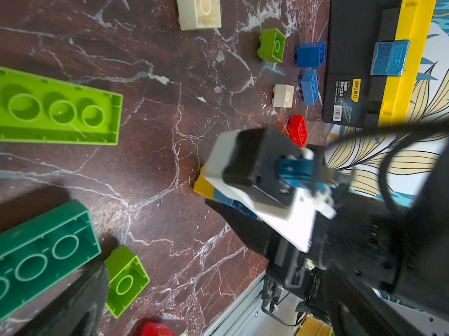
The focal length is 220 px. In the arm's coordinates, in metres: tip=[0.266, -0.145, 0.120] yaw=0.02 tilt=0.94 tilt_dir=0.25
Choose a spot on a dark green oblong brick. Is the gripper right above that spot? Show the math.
Dark green oblong brick: at (8, 269)
Going straight down, the gripper lands at: (96, 195)
Error right in the image ≈ -0.053 m
Error up in the image ≈ -0.010 m
Image right, in the arm's axes = (cos(yaw), sin(yaw)) = (cos(0.02), sin(0.02)) = (1.000, 0.020)
Image up, in the arm's axes = (-sin(yaw), cos(yaw)) = (-0.020, 1.000)
Move = error right · image right + error up · image up = -0.053 · (1.000, 0.020) + (-0.010) · (-0.020, 1.000) = (-0.053, -0.011) m
Goal = tip + move = (0.266, -0.145) + (-0.053, -0.011) = (0.213, -0.156) m
Length of the move = √((-0.053)² + (-0.011)²) = 0.054 m
Lined up (within 0.02 m)? 0.054 ≥ 0.02, so no
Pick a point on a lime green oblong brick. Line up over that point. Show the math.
Lime green oblong brick: at (48, 106)
Going straight down, the gripper lands at: (96, 195)
Error right in the image ≈ -0.021 m
Error up in the image ≈ 0.061 m
Image right, in the arm's axes = (cos(yaw), sin(yaw)) = (cos(0.02), sin(0.02)) = (1.000, 0.020)
Image up, in the arm's axes = (-sin(yaw), cos(yaw)) = (-0.020, 1.000)
Move = error right · image right + error up · image up = -0.021 · (1.000, 0.020) + 0.061 · (-0.020, 1.000) = (-0.022, 0.061) m
Goal = tip + move = (0.266, -0.145) + (-0.022, 0.061) = (0.244, -0.084) m
Length of the move = √((-0.022)² + 0.061²) = 0.065 m
Already lined up (within 0.02 m)? 0.065 ≥ 0.02, so no
